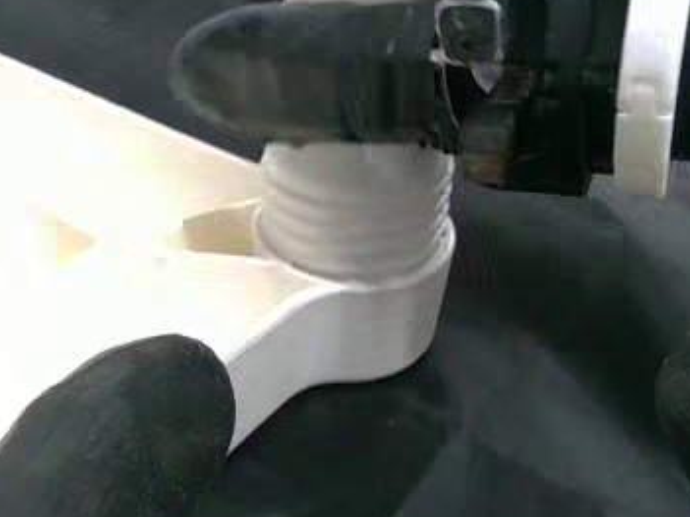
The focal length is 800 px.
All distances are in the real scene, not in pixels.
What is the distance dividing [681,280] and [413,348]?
103 mm

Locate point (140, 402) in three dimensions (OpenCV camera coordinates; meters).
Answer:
(-0.020, 0.014, 0.078)

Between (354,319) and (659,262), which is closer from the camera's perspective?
(354,319)

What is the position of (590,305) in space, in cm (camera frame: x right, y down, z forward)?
(7.5, 1.5, 23.9)

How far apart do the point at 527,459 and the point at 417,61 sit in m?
0.103

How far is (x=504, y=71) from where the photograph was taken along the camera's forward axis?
14.1cm

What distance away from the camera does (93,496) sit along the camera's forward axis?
0.214ft

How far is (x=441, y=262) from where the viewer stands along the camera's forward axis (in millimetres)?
199

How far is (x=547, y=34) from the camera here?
5.58 inches

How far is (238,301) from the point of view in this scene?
194 millimetres

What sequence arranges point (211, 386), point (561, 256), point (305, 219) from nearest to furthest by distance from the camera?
point (211, 386) → point (305, 219) → point (561, 256)

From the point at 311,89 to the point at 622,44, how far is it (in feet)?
0.181

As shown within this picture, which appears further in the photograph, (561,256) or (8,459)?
(561,256)

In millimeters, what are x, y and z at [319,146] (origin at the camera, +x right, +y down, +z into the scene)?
(-5, -24, 174)

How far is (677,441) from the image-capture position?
0.306ft

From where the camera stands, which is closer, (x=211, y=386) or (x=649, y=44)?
(x=211, y=386)

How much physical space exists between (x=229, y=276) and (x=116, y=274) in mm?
31

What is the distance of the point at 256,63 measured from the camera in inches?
6.01

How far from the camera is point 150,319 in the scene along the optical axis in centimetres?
19.7

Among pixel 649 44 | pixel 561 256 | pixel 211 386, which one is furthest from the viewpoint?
pixel 561 256

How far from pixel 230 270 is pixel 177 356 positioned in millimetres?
108

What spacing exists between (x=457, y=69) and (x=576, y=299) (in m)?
0.121

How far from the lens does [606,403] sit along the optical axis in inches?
8.22
